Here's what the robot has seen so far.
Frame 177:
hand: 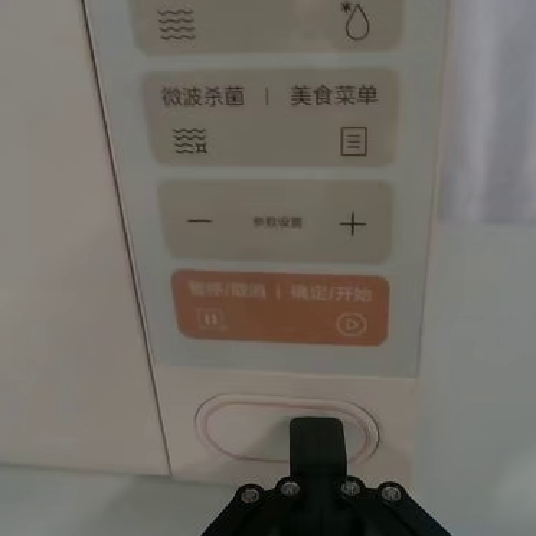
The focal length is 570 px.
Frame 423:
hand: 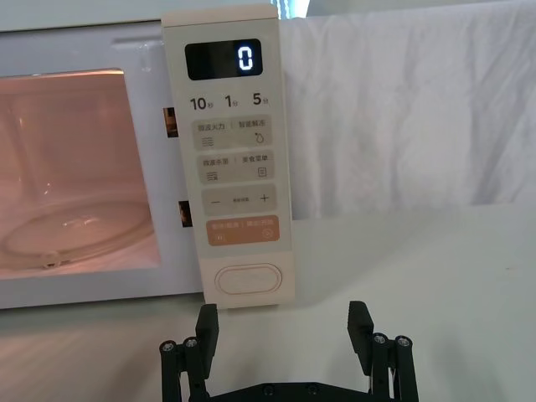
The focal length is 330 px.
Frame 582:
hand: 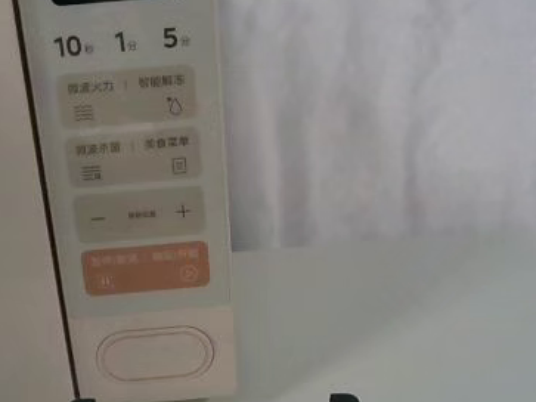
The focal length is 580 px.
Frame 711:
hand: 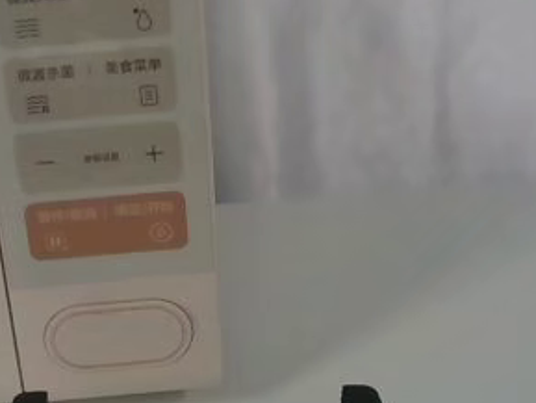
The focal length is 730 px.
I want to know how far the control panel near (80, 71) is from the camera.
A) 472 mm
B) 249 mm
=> B
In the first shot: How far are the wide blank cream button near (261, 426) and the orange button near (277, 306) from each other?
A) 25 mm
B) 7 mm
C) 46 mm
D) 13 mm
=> C
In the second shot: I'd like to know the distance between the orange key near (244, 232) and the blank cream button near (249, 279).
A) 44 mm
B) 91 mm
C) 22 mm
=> A
